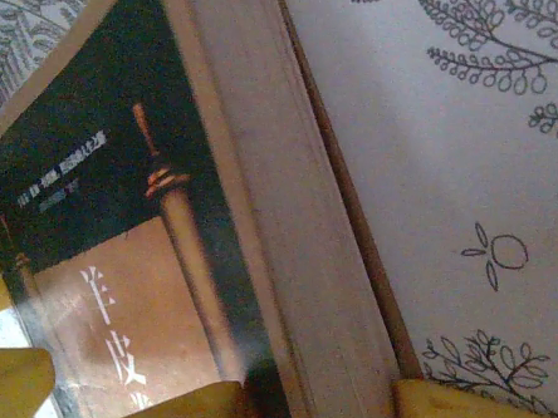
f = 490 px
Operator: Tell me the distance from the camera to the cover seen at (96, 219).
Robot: 119 mm.
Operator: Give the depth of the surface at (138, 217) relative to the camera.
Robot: 105 mm.
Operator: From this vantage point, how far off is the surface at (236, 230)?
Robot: 81 mm.
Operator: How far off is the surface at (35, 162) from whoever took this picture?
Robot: 133 mm.
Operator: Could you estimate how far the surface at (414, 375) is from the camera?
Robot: 91 mm.
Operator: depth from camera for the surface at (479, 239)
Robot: 76 mm.
